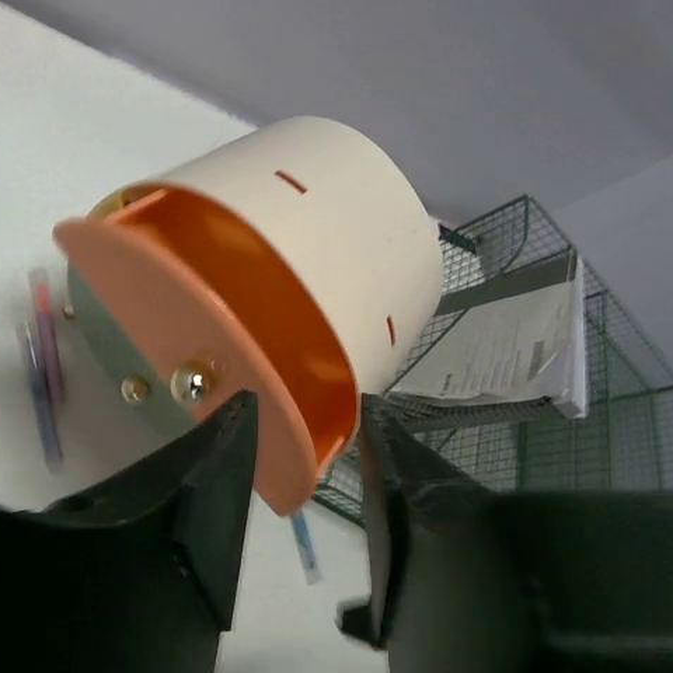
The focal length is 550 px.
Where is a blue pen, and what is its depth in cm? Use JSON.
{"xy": [31, 351], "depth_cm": 43.6}
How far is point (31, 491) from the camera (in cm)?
41.0
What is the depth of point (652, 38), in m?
0.620
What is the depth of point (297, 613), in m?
0.533
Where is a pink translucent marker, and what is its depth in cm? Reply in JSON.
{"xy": [37, 276], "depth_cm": 45.6}
